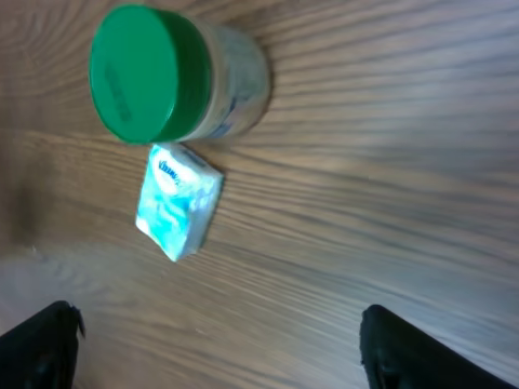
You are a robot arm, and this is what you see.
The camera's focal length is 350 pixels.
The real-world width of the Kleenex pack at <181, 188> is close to 5.8 cm.
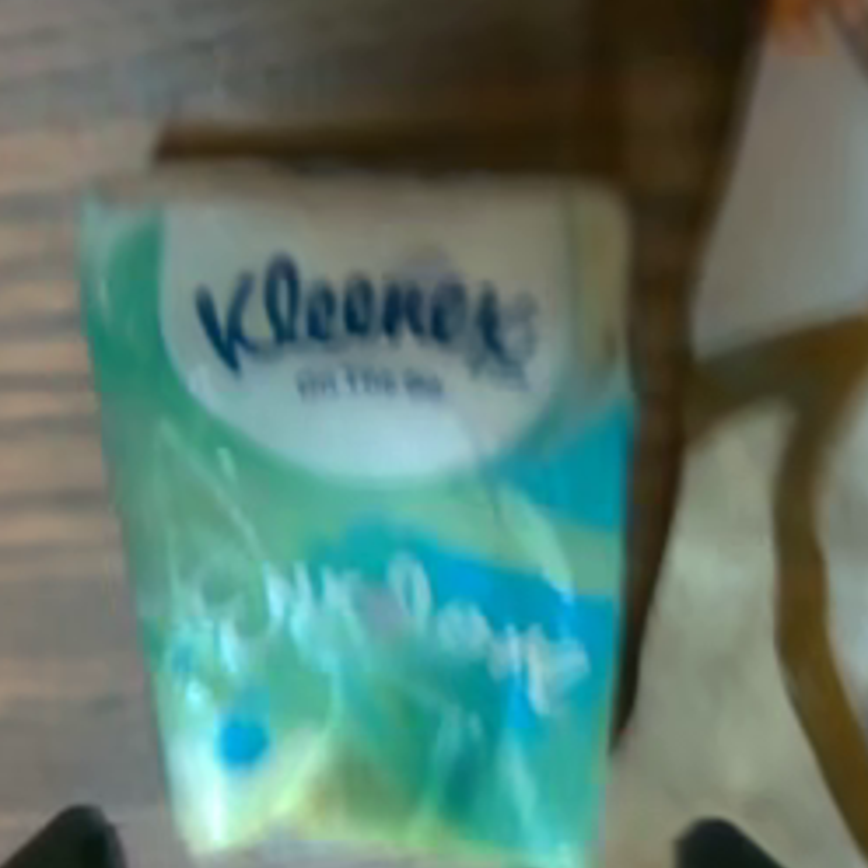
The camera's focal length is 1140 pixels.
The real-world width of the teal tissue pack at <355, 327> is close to 4.9 cm.
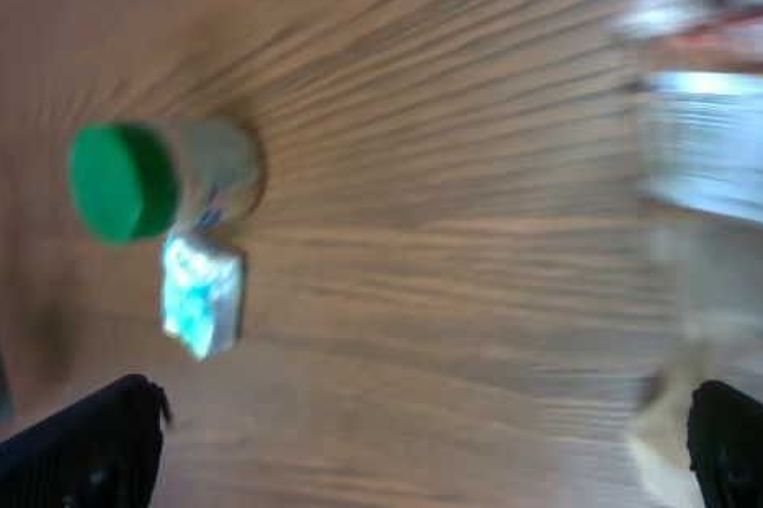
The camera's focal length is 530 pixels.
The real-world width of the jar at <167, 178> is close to 6.0 cm.
